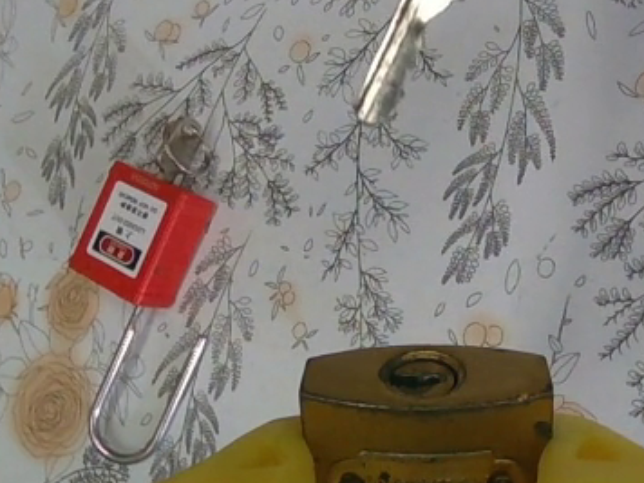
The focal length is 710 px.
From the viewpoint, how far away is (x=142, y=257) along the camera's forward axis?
268mm

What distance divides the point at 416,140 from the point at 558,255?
0.066 meters

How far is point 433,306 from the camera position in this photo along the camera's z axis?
0.779ft

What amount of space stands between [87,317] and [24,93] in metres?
0.115

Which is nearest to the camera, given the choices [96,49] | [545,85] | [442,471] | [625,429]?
[442,471]

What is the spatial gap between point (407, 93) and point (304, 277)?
0.253 feet

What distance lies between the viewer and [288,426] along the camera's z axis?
93mm

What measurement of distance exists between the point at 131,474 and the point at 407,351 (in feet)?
0.720

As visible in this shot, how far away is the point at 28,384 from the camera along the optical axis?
0.308 meters

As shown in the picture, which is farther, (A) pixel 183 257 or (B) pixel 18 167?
(B) pixel 18 167

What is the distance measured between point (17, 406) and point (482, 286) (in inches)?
7.86

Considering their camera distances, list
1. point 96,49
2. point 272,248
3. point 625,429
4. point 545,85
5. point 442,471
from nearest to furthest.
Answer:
point 442,471
point 625,429
point 545,85
point 272,248
point 96,49

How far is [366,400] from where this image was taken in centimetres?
8.1

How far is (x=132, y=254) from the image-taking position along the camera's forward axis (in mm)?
270

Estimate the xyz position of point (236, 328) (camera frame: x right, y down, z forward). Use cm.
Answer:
(-3.1, 3.2, 26.9)

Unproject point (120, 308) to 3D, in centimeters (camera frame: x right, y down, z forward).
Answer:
(-7.9, 2.6, 29.4)

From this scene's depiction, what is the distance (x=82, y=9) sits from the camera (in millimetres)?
334

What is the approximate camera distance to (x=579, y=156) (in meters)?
0.224

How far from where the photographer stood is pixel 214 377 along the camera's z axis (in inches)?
10.63

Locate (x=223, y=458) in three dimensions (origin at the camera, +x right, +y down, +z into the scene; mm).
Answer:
(-11, 25, 85)

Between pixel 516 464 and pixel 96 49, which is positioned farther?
pixel 96 49

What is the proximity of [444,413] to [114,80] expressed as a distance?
0.276m

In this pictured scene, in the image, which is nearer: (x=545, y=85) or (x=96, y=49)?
(x=545, y=85)
